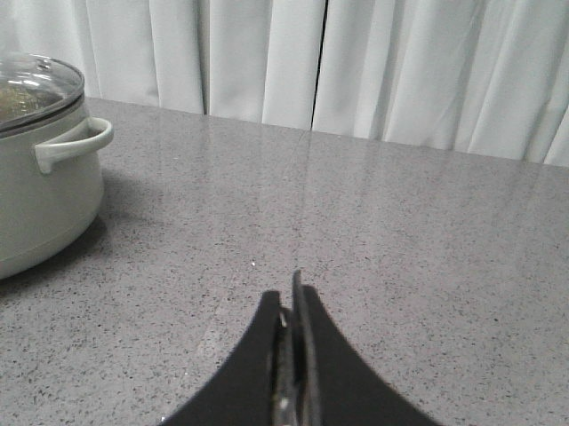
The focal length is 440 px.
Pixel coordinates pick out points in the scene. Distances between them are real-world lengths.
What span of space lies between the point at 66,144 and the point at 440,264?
1.199 ft

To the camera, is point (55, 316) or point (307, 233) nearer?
point (55, 316)

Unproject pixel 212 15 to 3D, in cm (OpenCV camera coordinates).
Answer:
(-11.1, -30.3, 71.1)

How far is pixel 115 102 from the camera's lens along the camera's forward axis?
821 mm

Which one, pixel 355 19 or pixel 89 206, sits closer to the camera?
pixel 89 206

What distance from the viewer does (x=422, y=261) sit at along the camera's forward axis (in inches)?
17.94

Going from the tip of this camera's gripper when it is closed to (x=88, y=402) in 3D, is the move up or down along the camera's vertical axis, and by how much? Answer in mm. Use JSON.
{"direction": "down", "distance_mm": 98}

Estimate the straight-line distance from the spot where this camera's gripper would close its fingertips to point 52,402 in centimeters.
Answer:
24.7

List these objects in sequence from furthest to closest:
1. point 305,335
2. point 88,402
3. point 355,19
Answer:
point 355,19, point 88,402, point 305,335

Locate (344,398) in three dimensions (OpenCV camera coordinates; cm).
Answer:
(1.0, 3.0, 6.8)

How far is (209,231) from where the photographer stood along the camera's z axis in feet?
1.55

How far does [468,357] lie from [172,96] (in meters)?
0.65

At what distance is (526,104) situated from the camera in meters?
0.68

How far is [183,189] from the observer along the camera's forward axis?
21.67 inches

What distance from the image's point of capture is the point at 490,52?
2.192 feet

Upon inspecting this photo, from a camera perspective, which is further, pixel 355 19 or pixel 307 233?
pixel 355 19

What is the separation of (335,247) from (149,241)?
19.3 centimetres

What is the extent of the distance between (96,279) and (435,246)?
346 mm

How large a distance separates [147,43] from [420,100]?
0.47 meters

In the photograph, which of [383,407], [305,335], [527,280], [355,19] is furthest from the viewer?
[355,19]

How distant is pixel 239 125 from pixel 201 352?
507mm

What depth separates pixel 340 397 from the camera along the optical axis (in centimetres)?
6.8

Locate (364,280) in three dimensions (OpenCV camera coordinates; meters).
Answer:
(0.079, 0.075, 0.420)

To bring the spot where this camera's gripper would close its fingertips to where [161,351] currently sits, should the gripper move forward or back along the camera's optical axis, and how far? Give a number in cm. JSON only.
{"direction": "forward", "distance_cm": 21.1}

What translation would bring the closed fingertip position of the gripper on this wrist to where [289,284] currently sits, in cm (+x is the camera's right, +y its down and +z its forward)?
(0.4, 4.4, 29.0)

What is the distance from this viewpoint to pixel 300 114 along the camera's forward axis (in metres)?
0.77

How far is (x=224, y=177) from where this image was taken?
58.7 cm
